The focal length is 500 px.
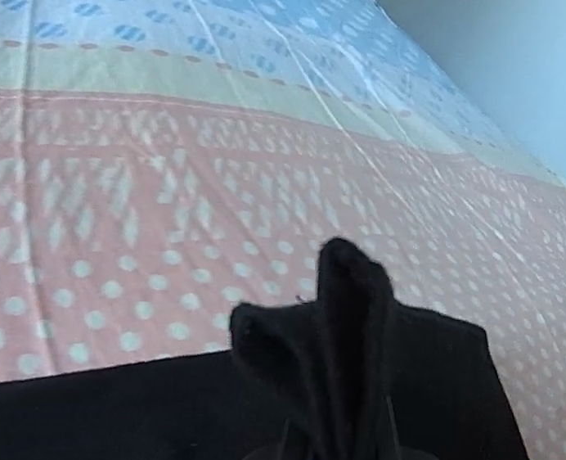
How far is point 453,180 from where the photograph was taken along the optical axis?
1.748ft

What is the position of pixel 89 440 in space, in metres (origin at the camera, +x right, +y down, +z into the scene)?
(-0.082, 0.083, 0.182)

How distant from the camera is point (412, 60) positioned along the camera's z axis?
0.850 meters

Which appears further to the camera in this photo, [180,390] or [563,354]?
[563,354]

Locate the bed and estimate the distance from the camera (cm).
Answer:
(110, 182), 28.6 cm

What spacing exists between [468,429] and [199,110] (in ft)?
0.981

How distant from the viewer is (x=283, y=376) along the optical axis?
108mm

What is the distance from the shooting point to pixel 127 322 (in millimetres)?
230

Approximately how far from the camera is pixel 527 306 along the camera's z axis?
1.325ft

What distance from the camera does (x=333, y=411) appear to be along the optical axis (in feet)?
0.322

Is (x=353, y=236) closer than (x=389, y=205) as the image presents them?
Yes

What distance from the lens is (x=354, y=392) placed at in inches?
3.97

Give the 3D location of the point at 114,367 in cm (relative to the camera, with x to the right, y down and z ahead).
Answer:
(-7.6, 5.9, 20.8)

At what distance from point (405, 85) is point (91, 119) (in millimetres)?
517

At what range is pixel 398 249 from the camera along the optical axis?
14.53 inches

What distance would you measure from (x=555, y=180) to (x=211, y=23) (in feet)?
2.050

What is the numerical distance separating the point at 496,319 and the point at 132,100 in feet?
1.063

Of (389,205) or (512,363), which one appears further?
(389,205)
